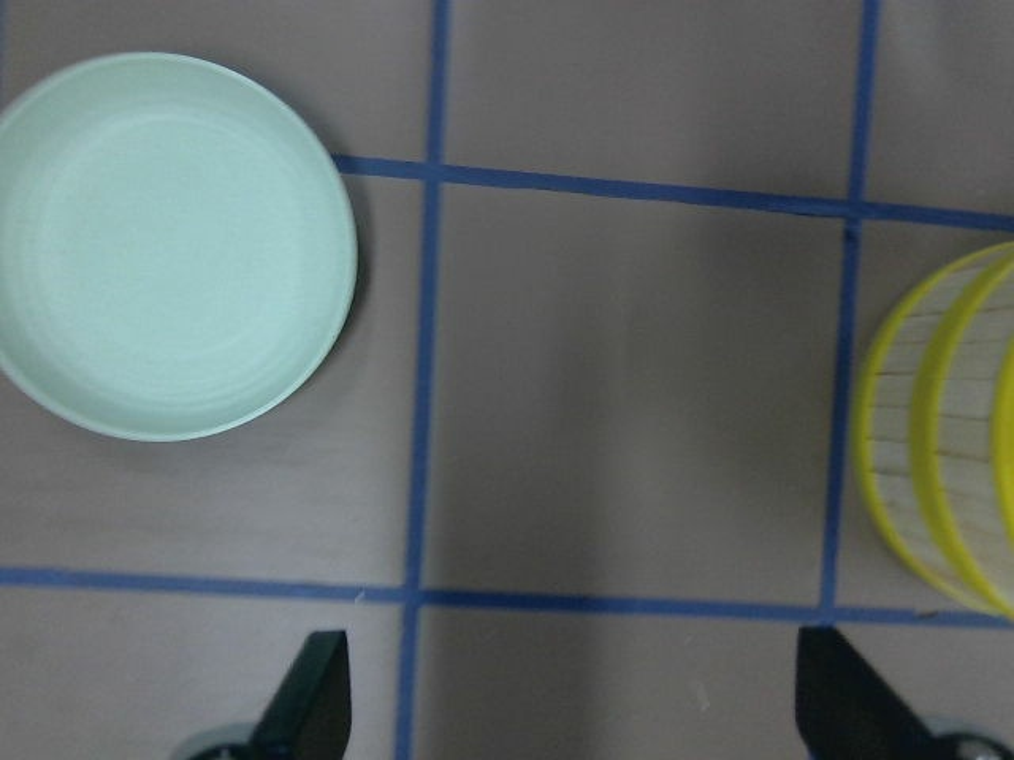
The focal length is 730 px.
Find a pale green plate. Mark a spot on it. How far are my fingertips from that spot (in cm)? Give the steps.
Where the fingertips would meet: pixel (567, 645), depth ~ 16.0 cm
Pale green plate: pixel (178, 230), depth ~ 40.2 cm
Ahead = object depth - fingertip depth = 40.2 - 16.0 = 24.2 cm
Right of the fingertips ~ -19.6 cm
Down from the fingertips ~ -14.0 cm
Distance = sqrt(ahead**2 + right**2 + down**2) = sqrt(24.2**2 + (-19.6)**2 + (-14.0)**2) = 34.1 cm
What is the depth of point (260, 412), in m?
0.384
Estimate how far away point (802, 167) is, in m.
0.429
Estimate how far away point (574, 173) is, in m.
0.419
